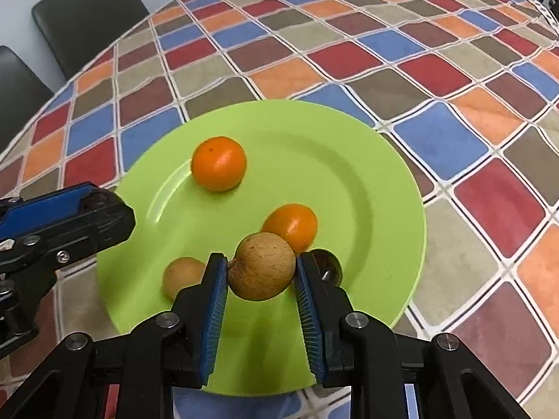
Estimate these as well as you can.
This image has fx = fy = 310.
Prompt: Is it the tan round fruit seen at (263, 266) or the green plate that's farther from the camera?
Response: The green plate.

Prompt: How wide does the tan round fruit seen at (263, 266) measure? (Unit: centimetres)
Response: 2.3 centimetres.

